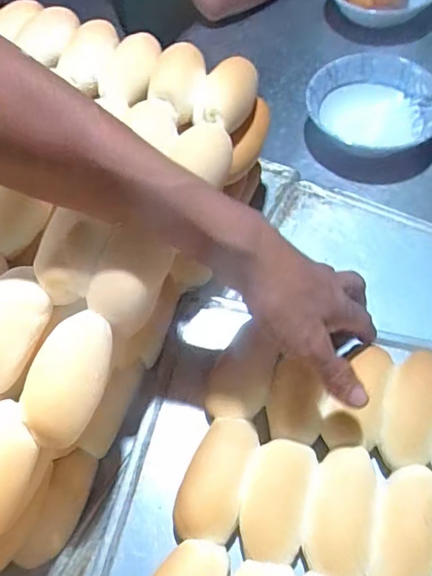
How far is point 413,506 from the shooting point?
32.3 cm

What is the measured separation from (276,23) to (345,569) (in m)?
0.632

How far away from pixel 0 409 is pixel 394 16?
2.043 ft

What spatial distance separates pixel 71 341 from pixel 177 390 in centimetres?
12.2

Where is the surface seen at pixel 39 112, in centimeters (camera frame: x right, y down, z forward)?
(-9.1, -9.0, 24.9)

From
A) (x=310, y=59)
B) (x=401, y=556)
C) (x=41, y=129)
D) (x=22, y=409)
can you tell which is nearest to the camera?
(x=41, y=129)

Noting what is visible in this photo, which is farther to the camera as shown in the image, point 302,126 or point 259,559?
point 302,126

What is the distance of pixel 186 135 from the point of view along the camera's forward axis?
0.368 m

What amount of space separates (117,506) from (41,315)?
16.2cm

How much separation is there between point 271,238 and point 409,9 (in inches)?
18.84

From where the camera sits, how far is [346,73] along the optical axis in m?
0.555

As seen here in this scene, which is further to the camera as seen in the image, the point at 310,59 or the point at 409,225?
the point at 310,59

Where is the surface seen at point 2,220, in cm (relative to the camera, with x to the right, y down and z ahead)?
(-14.8, -4.6, 33.2)

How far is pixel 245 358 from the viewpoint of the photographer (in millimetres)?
394

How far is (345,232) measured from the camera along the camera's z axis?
47.0 cm

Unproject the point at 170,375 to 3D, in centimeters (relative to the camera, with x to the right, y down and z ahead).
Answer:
(-3.8, 7.4, 40.0)

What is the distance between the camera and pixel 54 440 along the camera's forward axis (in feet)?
0.908

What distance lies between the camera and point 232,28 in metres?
0.649

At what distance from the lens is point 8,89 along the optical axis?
0.243m

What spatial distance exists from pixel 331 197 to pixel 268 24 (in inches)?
11.99

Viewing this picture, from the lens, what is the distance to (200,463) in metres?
0.343

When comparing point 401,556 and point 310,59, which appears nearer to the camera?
point 401,556

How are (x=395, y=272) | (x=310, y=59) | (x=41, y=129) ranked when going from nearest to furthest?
1. (x=41, y=129)
2. (x=395, y=272)
3. (x=310, y=59)
